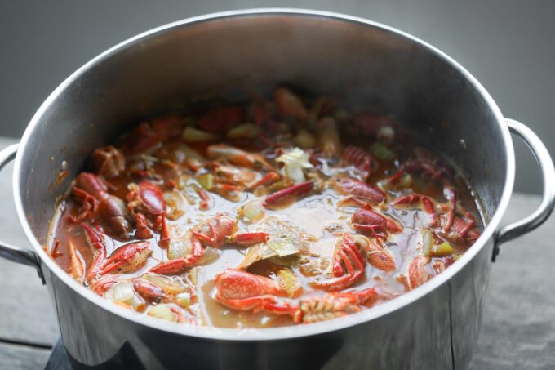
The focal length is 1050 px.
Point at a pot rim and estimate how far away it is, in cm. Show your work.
Pixel: (270, 330)
Opposite edges: (17, 203), (511, 183)
Size in pixels = √((511 − 17)² + (203 − 183)²) = 494 px
True size ≈ 32.0 cm
Depth = focal length × true size / size in pixels = 1050 × 32.0 / 494 = 68.0 cm
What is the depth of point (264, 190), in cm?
92.9
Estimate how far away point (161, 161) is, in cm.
98.2
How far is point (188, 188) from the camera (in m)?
0.941
